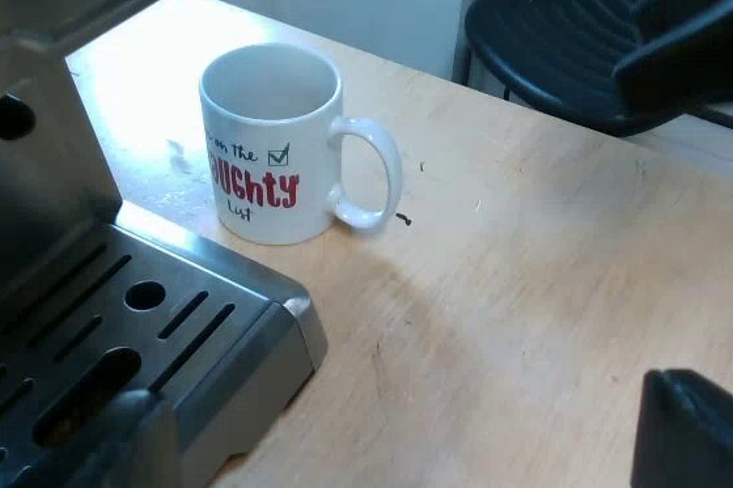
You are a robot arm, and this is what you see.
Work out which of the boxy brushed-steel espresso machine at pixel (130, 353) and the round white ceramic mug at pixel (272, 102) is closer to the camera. The boxy brushed-steel espresso machine.
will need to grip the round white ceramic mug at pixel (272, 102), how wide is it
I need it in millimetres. 100 millimetres.
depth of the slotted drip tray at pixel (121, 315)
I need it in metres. 0.369 metres.
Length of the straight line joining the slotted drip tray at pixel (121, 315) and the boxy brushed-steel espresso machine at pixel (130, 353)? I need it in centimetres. 2.2 centimetres.
